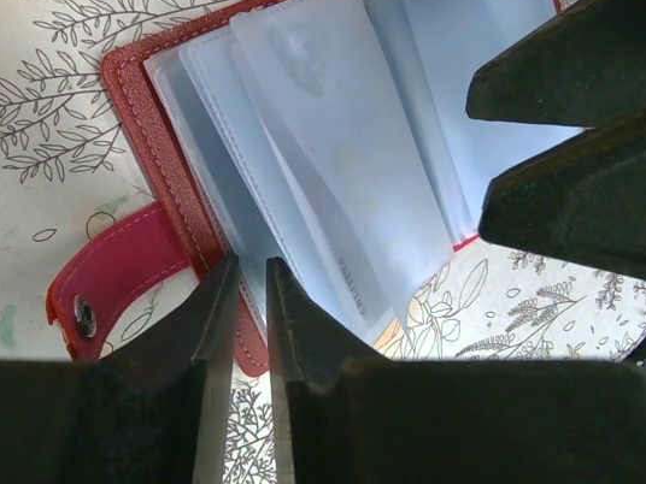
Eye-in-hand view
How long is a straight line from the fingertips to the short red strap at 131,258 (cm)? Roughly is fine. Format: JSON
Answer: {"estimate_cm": 3}
